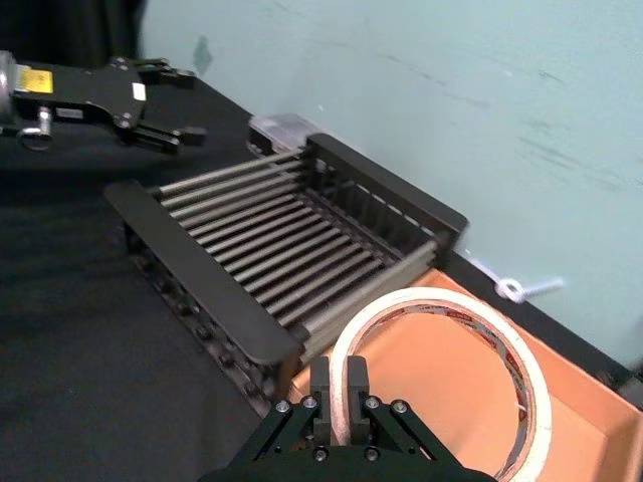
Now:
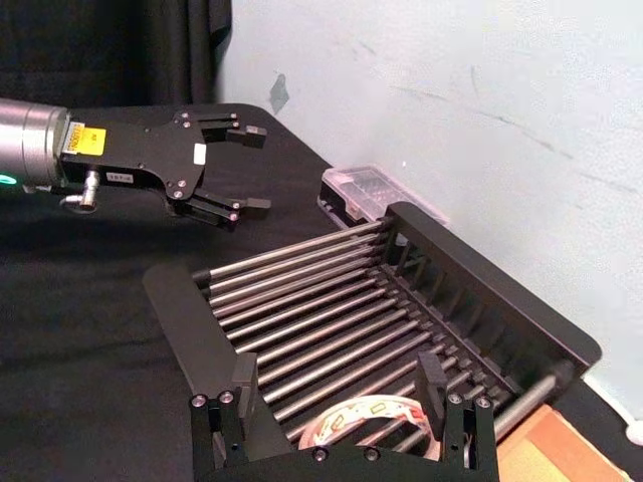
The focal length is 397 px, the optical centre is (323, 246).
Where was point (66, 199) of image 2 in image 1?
[24, 131]
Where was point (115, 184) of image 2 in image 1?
[65, 120]
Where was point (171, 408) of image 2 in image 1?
[140, 302]
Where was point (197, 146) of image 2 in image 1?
[136, 85]
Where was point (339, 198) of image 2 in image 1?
[266, 140]
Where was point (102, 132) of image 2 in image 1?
[48, 73]
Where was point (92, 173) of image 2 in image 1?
[44, 109]
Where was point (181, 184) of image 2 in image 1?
[126, 115]
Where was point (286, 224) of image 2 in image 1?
[222, 166]
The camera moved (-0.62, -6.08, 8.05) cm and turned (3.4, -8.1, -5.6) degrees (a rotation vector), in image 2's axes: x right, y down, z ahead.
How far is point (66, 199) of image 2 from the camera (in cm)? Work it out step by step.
Same point in image 1: (24, 131)
Lens distortion: small
Without the rotation = (24, 131) rotated by (-3.4, 8.1, 5.6) degrees = (118, 142)
Disparity in y = 142 - 199 = -57 px
Pixels from centre = 142 - 246 = -104 px
Depth = (focal length × move down - pixels from centre × move ahead) / disparity = (397 × (-6.08) - (-104) × 8.05) / (-57) = (-2413.76 - (-837.2)) / (-57) = -1576.56 / (-57) = 27.7 cm
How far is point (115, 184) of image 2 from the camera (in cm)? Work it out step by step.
Same point in image 1: (65, 120)
Lens distortion: small
Without the rotation = (65, 120) rotated by (-3.4, 8.1, 5.6) degrees = (153, 134)
Disparity in y = 134 - 184 = -50 px
Pixels from centre = 134 - 246 = -112 px
Depth = (focal length × move down - pixels from centre × move ahead) / disparity = (397 × (-6.08) - (-112) × 8.05) / (-50) = (-2413.76 - (-901.6)) / (-50) = -1512.16 / (-50) = 30.2 cm
